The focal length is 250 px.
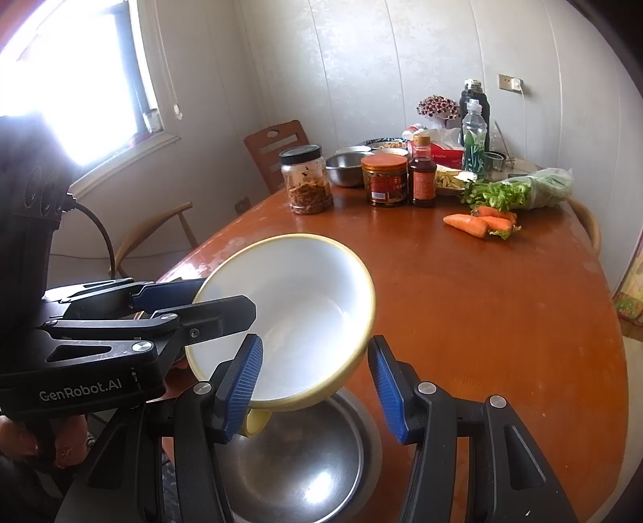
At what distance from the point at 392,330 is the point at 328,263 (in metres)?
0.16

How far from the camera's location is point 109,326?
0.07 meters

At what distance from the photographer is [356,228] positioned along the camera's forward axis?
454mm

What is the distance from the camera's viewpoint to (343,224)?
0.47m

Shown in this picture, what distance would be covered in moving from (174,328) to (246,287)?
0.269ft

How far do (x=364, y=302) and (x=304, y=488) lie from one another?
0.14 meters

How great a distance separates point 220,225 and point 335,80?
3.345ft

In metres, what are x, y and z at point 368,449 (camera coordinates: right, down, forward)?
(0.037, 0.125, 0.143)

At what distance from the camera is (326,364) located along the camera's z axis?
0.13 meters

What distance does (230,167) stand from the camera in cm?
124.9

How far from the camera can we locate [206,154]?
1097mm

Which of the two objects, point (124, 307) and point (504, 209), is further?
point (504, 209)

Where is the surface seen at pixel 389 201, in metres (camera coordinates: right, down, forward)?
(0.152, -0.153, 0.487)

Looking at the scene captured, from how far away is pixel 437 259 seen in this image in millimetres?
351

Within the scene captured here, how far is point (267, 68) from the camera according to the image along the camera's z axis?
1.08 meters

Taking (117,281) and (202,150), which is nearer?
(117,281)

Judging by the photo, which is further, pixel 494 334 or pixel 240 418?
pixel 494 334

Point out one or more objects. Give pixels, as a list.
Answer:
- steel bowl (297,466)
